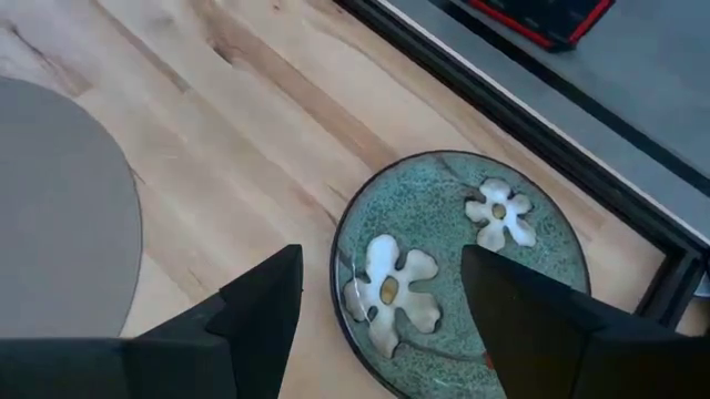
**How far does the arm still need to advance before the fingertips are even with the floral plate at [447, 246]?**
roughly 17.9 cm

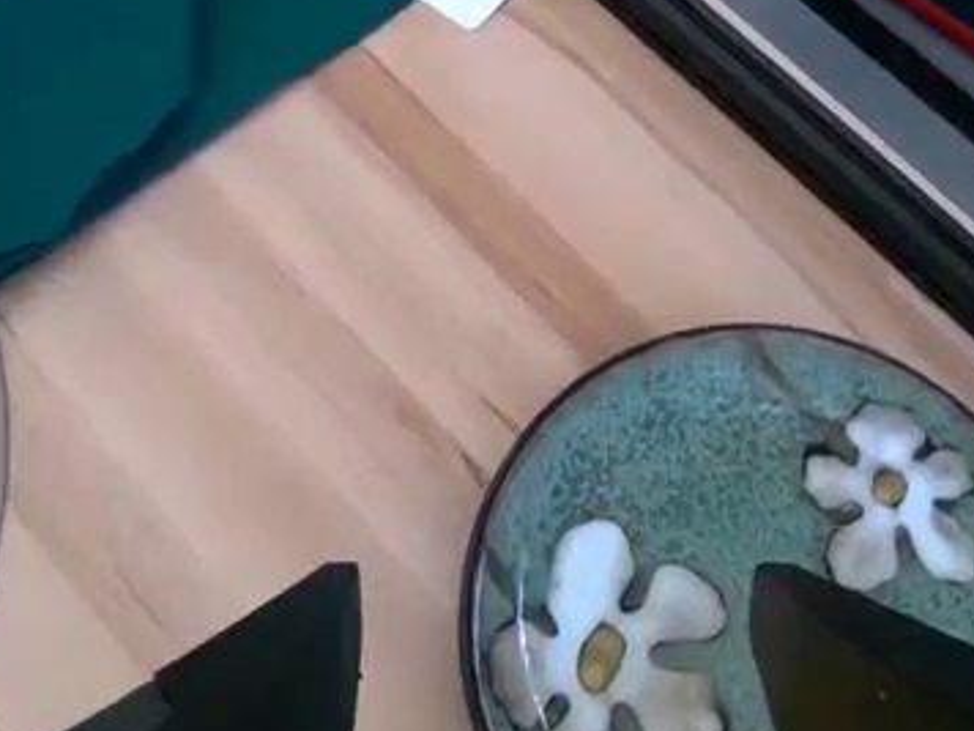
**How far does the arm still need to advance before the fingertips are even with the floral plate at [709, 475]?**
roughly 19.5 cm

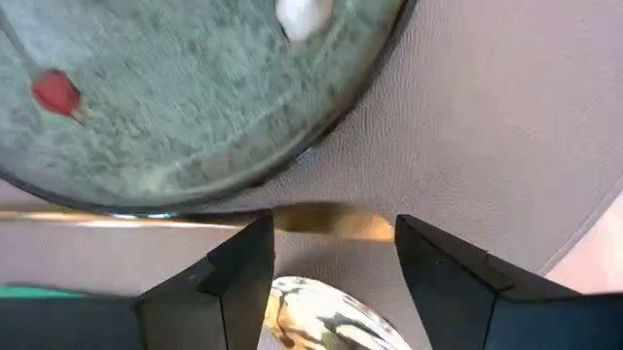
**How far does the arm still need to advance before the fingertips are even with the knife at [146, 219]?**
roughly 3.0 cm

